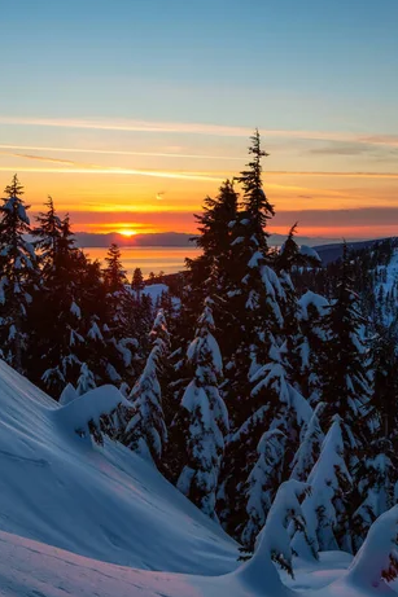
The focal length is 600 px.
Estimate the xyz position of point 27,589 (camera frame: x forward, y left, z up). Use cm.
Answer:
(433, 126, -215)

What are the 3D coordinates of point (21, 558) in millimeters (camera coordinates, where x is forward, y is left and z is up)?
(4962, 1496, -2196)

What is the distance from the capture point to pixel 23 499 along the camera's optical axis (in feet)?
28.2

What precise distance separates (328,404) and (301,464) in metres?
3.68

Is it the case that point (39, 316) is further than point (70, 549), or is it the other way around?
point (39, 316)

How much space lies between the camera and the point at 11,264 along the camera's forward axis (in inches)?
1112

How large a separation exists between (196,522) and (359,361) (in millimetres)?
9591

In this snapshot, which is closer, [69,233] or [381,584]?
[381,584]

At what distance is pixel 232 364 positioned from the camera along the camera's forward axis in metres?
23.1

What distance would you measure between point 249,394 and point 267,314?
9.69 ft

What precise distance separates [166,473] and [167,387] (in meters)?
3.36

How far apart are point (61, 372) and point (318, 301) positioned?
11.7 metres

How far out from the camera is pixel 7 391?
40.4ft

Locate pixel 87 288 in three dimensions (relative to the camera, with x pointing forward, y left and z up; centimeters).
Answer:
(3094, 575, 52)

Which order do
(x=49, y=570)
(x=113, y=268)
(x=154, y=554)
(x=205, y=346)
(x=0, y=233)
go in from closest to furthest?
(x=49, y=570) < (x=154, y=554) < (x=205, y=346) < (x=0, y=233) < (x=113, y=268)

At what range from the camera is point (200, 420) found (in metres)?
20.3

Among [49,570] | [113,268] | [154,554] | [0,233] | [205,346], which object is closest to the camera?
[49,570]

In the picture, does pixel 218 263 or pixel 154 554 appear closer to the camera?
pixel 154 554

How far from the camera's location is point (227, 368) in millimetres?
23291

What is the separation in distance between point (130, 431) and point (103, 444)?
19.6 feet

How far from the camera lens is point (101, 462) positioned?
43.6ft

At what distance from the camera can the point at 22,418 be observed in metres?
11.4

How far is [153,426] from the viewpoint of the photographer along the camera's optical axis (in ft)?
66.9
